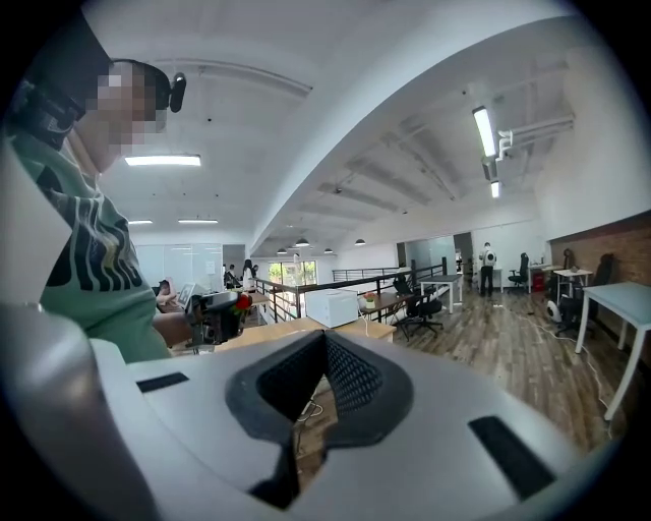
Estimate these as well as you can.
What's the depth of pixel x=332, y=125 in this frame? Roughly is fine.
1.0 meters.
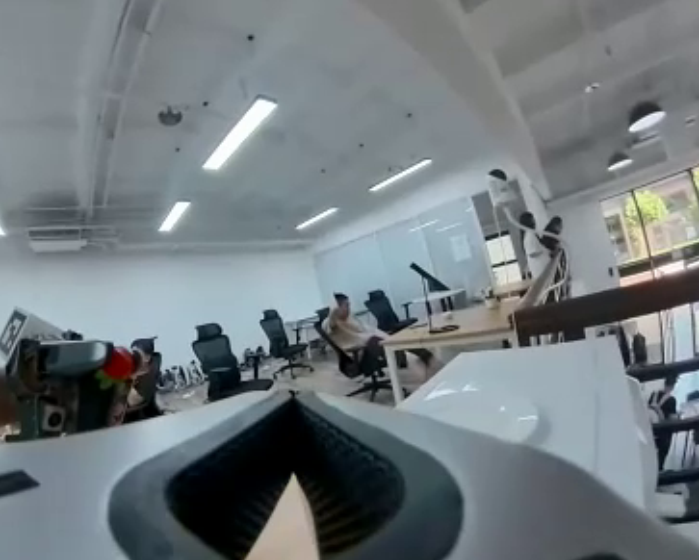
What's the depth of pixel x=114, y=331 in this frame? Roughly is fine.
4.4 meters.
